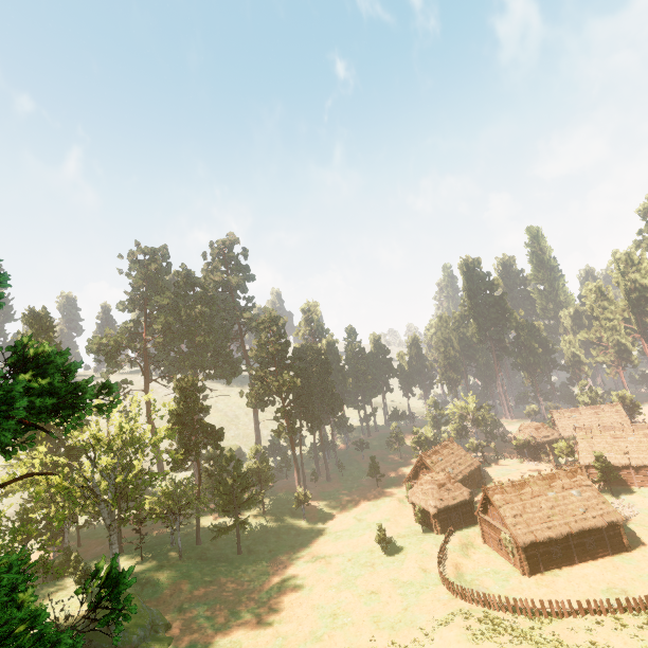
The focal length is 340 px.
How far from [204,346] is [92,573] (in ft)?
214

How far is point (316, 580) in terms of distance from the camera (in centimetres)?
3943

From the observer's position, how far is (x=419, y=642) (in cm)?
2740

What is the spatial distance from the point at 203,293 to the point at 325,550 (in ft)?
173

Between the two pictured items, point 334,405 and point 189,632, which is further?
point 334,405

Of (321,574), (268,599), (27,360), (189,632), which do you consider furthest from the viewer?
(321,574)

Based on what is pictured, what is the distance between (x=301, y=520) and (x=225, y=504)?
14458 millimetres

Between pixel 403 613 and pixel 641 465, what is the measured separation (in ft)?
139

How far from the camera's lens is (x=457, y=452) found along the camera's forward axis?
62.6m

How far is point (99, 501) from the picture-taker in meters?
34.1

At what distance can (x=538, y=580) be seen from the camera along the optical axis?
3461cm

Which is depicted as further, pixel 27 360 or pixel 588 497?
pixel 588 497

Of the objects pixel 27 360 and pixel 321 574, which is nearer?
pixel 27 360

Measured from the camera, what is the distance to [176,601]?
38144mm

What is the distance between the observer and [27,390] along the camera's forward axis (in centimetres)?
949

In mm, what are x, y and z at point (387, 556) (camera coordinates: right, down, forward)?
(7753, 28930, 42086)

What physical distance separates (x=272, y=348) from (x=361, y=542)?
35.5 m

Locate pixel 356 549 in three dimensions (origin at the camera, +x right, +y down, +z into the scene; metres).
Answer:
(4.24, 30.10, 45.20)

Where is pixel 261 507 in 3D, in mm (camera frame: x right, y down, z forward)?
(-11193, 32632, 59859)

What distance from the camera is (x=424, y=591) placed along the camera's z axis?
33.8 metres

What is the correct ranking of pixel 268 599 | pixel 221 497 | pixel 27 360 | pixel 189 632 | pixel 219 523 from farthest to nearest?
pixel 219 523 > pixel 221 497 > pixel 268 599 > pixel 189 632 > pixel 27 360

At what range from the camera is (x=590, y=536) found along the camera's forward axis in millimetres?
36910

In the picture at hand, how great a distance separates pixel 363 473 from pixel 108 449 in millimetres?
55140
